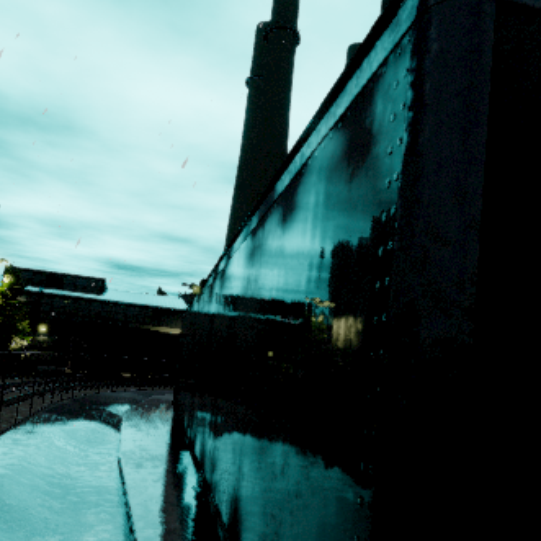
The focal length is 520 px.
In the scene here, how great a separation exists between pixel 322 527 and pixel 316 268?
1170mm

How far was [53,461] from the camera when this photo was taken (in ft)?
36.5

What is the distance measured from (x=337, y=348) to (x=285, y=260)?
1.22 m

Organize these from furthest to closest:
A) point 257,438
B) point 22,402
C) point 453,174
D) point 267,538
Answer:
1. point 22,402
2. point 257,438
3. point 267,538
4. point 453,174

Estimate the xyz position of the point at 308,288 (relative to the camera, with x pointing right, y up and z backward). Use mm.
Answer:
(187, -98, -2662)

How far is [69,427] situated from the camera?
1527 centimetres

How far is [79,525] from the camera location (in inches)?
305

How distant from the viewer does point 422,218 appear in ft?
5.36

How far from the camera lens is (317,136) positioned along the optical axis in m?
2.86

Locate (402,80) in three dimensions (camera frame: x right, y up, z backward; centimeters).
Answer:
(45, 64, -189)

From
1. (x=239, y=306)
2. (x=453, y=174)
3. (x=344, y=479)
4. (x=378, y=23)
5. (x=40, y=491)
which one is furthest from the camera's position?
(x=40, y=491)

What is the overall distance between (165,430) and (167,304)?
1761 inches

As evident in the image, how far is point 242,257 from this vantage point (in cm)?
508

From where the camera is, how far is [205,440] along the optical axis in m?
6.14

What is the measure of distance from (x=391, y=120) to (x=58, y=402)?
21.9m

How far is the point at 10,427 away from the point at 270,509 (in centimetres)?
1321

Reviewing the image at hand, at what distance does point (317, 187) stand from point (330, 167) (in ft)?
0.64

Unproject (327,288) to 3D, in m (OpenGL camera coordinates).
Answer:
(0.25, -0.09, -2.35)

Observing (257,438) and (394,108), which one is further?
(257,438)

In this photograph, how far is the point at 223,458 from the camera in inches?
181

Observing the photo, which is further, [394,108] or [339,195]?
[339,195]

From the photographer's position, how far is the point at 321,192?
2.69 metres

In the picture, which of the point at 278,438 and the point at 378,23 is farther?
the point at 278,438
